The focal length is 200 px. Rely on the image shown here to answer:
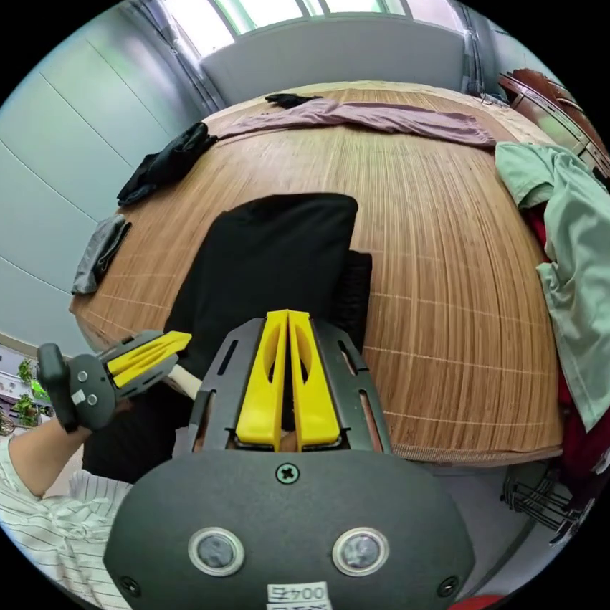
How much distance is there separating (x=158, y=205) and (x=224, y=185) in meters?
0.326

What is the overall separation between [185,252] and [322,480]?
46.0 cm

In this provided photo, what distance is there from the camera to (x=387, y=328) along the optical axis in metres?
0.231

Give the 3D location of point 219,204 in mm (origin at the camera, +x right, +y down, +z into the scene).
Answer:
(-199, -244, 421)

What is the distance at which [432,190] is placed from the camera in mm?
307

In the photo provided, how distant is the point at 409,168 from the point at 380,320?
1.168 feet

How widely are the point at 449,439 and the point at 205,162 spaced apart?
0.957 m

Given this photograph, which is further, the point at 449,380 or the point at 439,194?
the point at 439,194

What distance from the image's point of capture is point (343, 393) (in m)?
0.071

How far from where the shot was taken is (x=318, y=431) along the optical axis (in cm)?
5.8

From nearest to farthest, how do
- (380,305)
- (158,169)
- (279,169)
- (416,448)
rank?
1. (416,448)
2. (380,305)
3. (279,169)
4. (158,169)

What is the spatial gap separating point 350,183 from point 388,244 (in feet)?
0.547

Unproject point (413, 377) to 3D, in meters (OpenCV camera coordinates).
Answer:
(0.125, 0.080, 0.201)

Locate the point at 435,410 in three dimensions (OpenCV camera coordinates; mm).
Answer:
(150, 114, 179)

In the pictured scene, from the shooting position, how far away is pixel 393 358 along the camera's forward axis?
21.5 centimetres

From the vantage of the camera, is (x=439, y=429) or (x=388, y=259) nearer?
(x=439, y=429)

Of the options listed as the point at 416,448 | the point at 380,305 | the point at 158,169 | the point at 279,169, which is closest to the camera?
the point at 416,448

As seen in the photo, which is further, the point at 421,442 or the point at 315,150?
the point at 315,150

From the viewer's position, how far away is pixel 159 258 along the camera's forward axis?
0.404 meters

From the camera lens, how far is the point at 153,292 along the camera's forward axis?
1.180 ft

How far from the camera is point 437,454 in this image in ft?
0.514

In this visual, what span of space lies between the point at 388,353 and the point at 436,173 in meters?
0.401

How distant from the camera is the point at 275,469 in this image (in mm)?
42
